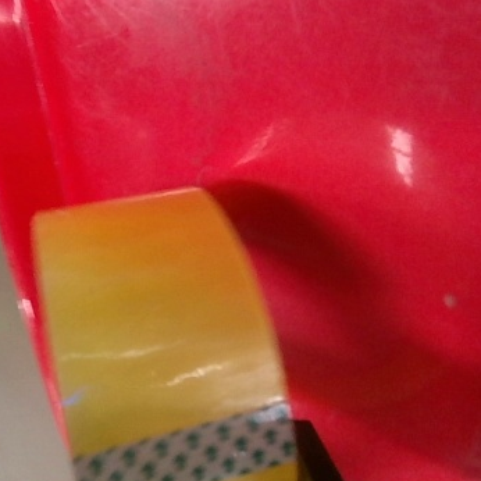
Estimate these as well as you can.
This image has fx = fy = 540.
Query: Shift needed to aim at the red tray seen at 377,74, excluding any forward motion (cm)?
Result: 5.9 to the right, 10.1 up
